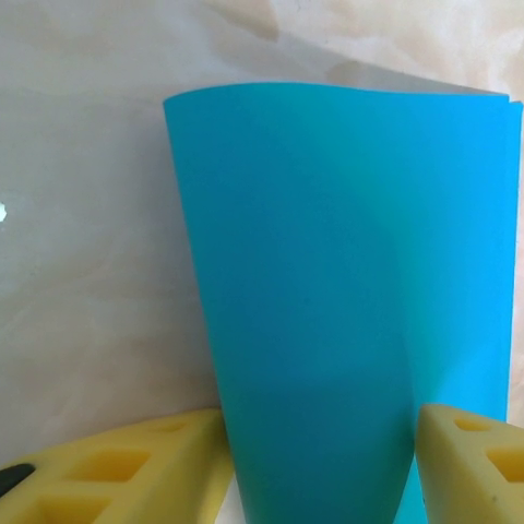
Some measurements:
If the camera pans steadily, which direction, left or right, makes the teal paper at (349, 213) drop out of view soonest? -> left
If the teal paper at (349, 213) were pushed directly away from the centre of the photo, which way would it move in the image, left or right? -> right
